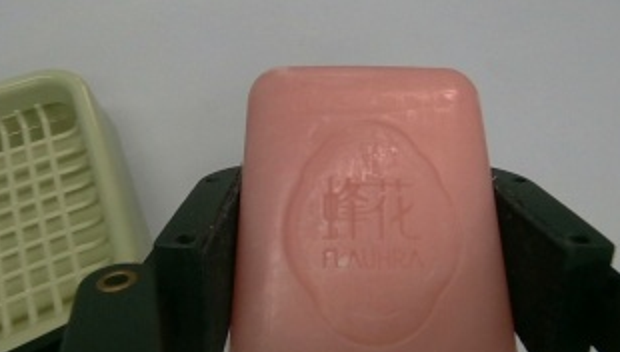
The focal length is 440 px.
Operator: how far away is the pink soap bar at [371, 243] from the camera in this shot
Measure in centimetres. No need to be exact. Number only.
Robot: 8
Operator: Which is closest to the camera between pixel [31, 239] and pixel [261, 109]?
Robot: pixel [261, 109]
Operator: whether pixel [143, 89] is farther from the viewer than pixel [587, 303]
Write 1 for yes and 0 for no.
Robot: 1
